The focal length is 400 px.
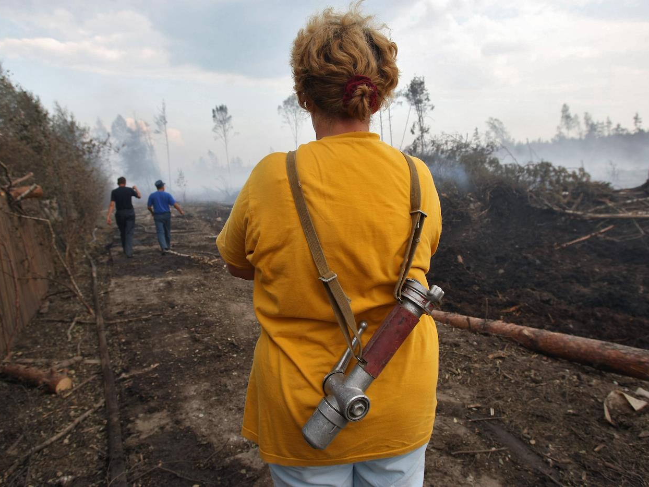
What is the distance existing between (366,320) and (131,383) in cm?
395

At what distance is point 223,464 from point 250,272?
230 cm

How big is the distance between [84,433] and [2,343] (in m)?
2.24

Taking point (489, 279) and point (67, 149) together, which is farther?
point (67, 149)

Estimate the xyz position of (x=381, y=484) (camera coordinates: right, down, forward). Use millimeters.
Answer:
(178, 757, 1253)

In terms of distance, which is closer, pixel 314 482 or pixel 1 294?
pixel 314 482

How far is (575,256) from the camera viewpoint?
7.97 meters

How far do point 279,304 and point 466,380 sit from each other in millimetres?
3616

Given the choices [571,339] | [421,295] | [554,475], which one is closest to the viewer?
[421,295]

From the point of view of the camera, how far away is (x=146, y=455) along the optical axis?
313 cm

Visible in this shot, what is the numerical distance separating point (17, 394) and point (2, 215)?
2741 millimetres

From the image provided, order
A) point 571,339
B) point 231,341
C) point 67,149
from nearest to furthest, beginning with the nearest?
point 571,339
point 231,341
point 67,149

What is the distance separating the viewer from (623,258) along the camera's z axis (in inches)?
300

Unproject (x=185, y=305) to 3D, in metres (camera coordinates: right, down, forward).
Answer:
(-2.36, 1.05, 6.76)

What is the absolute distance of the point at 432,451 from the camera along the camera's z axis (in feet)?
10.1

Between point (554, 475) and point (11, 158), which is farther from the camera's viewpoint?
point (11, 158)

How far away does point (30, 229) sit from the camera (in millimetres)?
6859

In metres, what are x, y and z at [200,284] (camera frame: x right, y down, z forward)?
(-2.48, 0.82, 7.99)

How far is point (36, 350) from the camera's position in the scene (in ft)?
16.8

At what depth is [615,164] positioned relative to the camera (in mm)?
30627

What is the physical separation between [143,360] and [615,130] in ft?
156

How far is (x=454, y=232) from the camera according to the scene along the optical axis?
1036 centimetres

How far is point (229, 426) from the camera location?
11.5 ft
